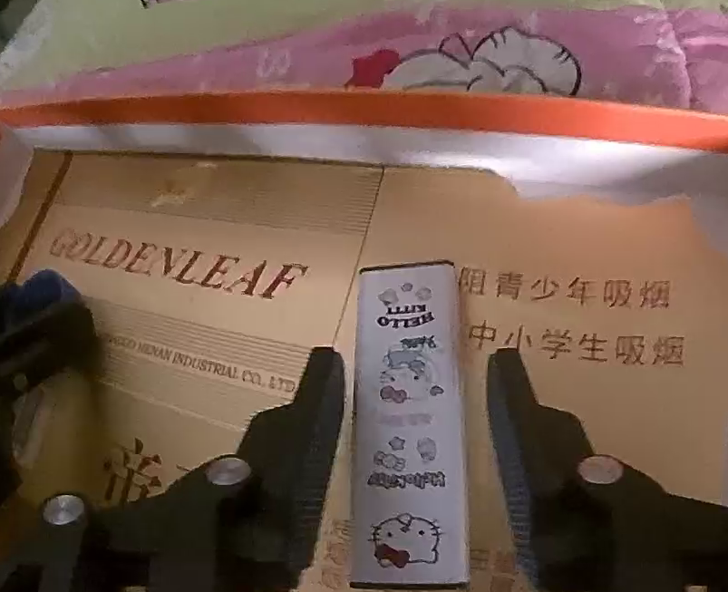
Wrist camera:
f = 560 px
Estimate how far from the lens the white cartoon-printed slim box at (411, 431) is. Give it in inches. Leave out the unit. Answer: 4.8
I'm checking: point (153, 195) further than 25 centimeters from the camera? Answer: no
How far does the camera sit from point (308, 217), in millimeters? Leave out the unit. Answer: 167
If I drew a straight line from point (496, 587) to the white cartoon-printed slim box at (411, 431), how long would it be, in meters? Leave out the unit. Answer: 0.043
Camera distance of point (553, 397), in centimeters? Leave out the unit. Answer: 12.7
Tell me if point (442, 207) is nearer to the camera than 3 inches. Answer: no
